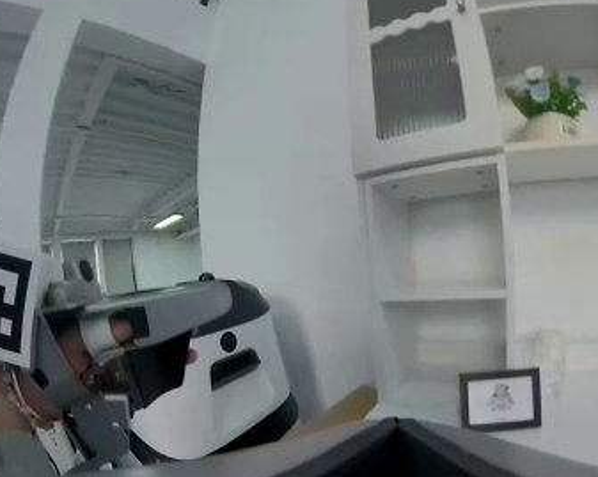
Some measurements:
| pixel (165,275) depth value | 606 cm |
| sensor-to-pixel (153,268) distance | 591 cm |
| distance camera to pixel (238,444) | 63 cm |
